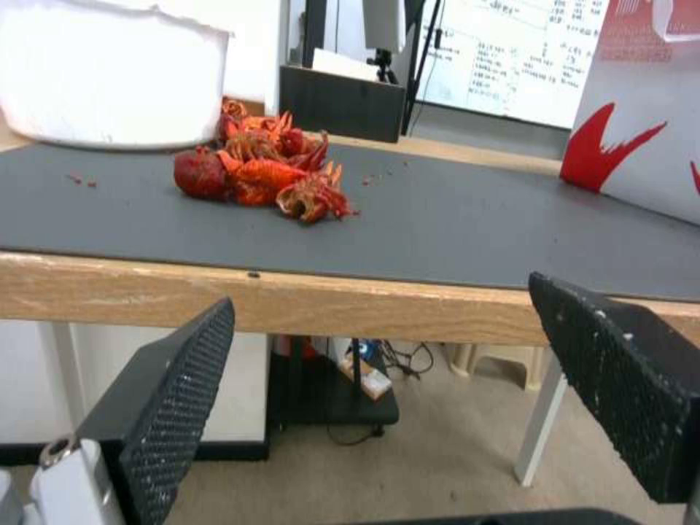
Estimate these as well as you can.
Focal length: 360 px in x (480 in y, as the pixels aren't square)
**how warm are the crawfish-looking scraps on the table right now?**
Can't tell their temperature from a photo.

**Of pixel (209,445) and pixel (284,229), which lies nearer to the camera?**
Pixel (284,229).

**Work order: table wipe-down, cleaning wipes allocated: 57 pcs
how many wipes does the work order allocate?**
57 pcs

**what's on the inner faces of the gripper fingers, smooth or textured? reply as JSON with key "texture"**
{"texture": "textured, with a grid of small bumps"}

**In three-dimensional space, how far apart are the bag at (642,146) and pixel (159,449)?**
60.3 cm.

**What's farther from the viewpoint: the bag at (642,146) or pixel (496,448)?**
Pixel (496,448).

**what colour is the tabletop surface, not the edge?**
It's dark grey.

